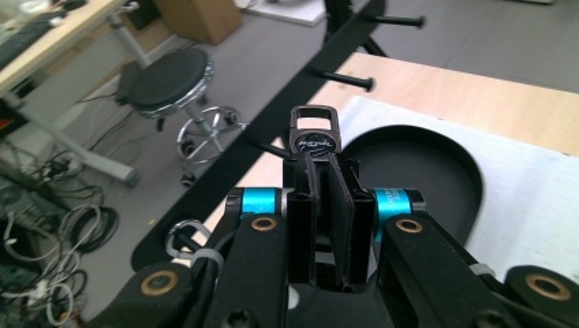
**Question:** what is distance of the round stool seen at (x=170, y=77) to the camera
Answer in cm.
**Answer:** 98.5 cm

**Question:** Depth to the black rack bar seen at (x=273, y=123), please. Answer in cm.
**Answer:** 18.2 cm

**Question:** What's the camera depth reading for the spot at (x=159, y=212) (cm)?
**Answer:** 123.9 cm

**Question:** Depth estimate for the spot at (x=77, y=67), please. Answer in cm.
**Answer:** 139.2 cm

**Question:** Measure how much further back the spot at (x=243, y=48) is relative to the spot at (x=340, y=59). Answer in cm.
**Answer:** 161.4 cm

